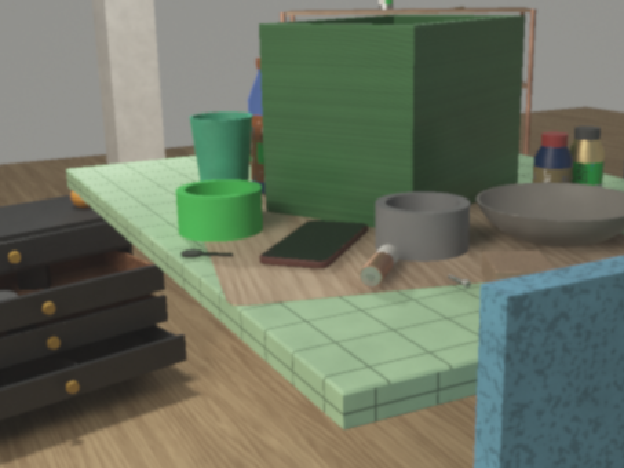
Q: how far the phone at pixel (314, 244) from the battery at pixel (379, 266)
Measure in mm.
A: About 126 millimeters
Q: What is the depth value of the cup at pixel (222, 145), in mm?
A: About 1050 millimeters
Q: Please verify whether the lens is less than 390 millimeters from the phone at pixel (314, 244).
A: Nope
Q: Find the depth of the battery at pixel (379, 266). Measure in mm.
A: About 792 millimeters
